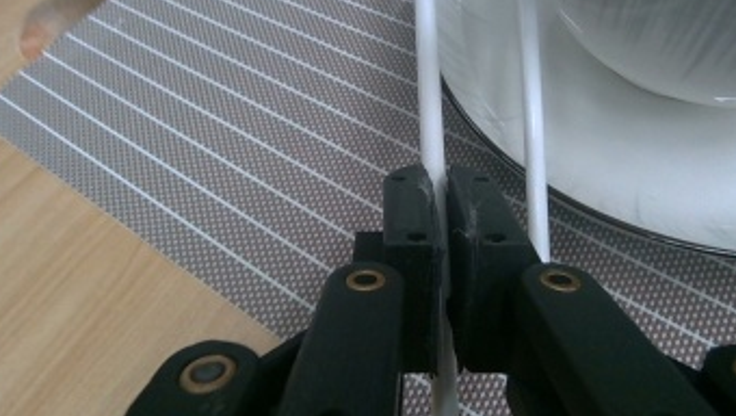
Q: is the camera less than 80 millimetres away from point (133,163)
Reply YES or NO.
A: NO
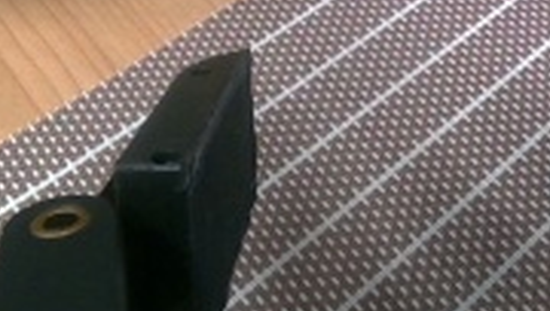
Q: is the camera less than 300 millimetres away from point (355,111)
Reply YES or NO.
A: YES
